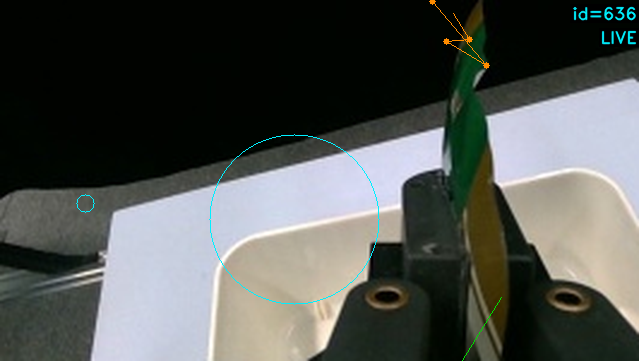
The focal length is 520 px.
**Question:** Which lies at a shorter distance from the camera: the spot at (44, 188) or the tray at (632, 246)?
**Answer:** The tray at (632, 246)

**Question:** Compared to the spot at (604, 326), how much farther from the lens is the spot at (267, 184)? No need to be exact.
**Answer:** 413 mm

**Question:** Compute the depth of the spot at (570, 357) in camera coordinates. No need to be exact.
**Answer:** 57 mm

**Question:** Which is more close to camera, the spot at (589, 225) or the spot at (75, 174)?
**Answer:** The spot at (589, 225)

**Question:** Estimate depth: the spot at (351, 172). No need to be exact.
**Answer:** 461 mm

